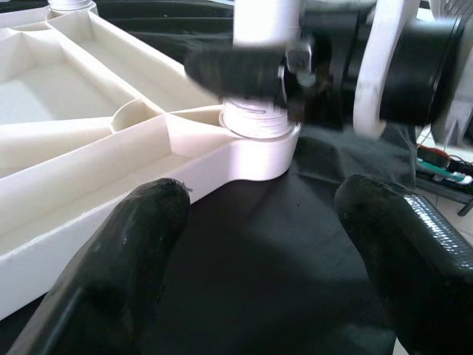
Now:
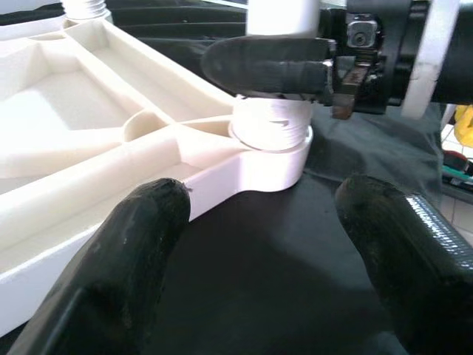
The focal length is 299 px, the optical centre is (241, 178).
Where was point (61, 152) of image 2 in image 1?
[50, 143]
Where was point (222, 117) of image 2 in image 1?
[213, 107]
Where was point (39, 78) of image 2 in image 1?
[23, 69]
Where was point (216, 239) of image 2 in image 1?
[208, 226]
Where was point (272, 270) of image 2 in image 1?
[263, 255]
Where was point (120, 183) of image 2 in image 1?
[111, 173]
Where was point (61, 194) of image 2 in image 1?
[52, 183]
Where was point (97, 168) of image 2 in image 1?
[88, 157]
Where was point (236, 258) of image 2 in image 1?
[228, 244]
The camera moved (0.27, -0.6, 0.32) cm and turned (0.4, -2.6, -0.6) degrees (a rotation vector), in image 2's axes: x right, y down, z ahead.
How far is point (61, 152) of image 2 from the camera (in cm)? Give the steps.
Same point in image 1: (50, 143)
Lens distortion: small
Corrected for the turn = (50, 143) rotated by (-0.4, 2.6, 0.6) degrees = (69, 144)
Parallax in x = 69 - 61 = 8 px, too small to triangulate
Estimated depth ≈ 19.8 cm
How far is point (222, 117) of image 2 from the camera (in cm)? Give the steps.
Same point in image 1: (213, 107)
Lens distortion: small
Corrected for the turn = (213, 107) rotated by (-0.4, 2.6, 0.6) degrees = (227, 109)
Parallax in y = 109 - 117 = -8 px, too small to triangulate
Estimated depth ≈ 19.7 cm
